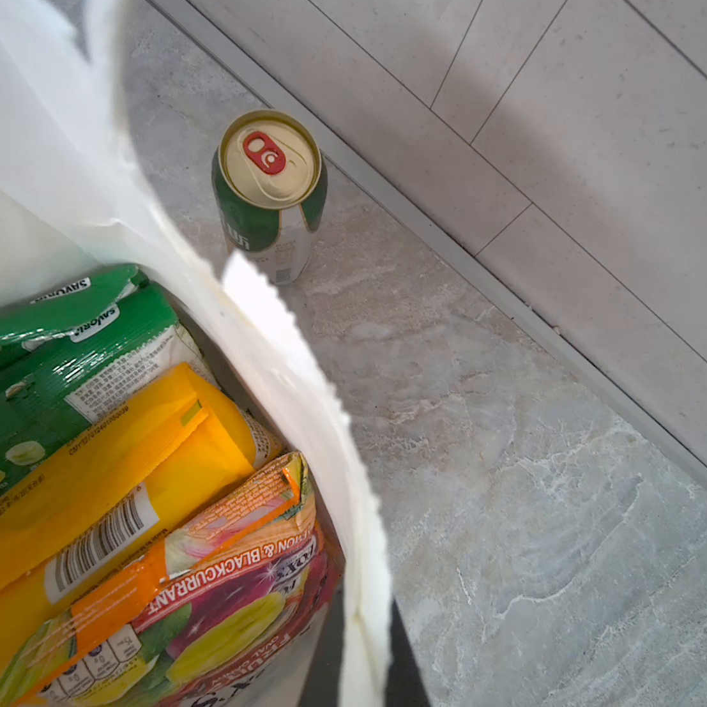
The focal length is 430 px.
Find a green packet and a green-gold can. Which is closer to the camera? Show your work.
Green packet: at (70, 383), depth ~ 16.6 cm
Green-gold can: at (270, 173), depth ~ 23.0 cm
Comparison: 16.6 < 23.0
Closer to the camera: green packet
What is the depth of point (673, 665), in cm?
35.2
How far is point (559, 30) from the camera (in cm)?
21.6
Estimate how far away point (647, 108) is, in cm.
21.8
